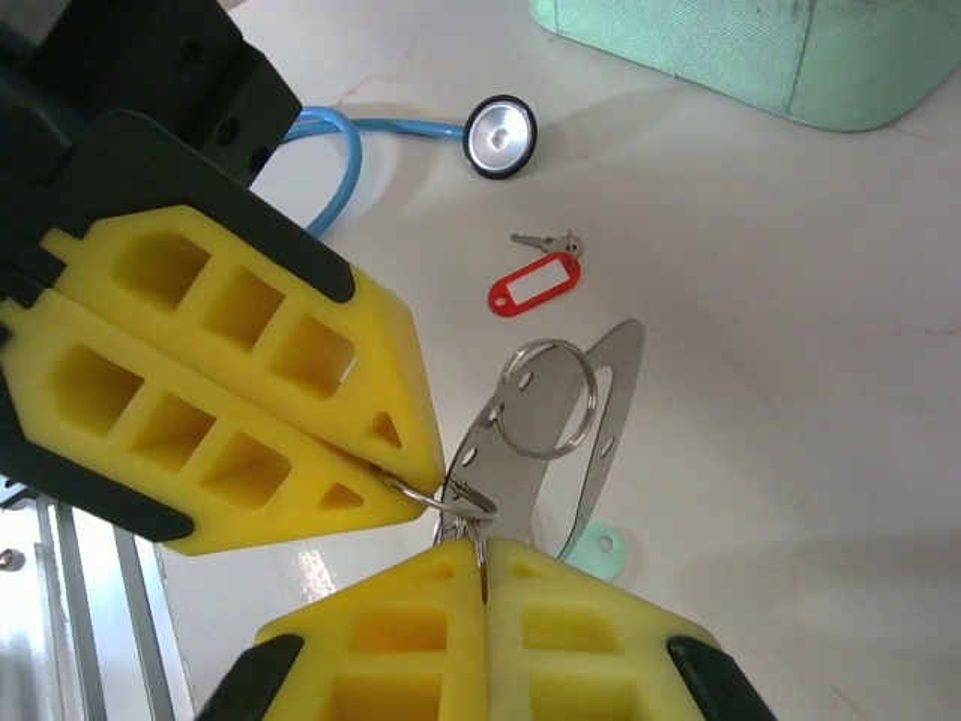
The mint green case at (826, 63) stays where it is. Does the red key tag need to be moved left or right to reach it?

right

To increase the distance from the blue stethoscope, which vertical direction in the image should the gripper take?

down

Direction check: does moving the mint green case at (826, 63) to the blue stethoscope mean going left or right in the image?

left

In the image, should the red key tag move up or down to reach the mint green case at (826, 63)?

up

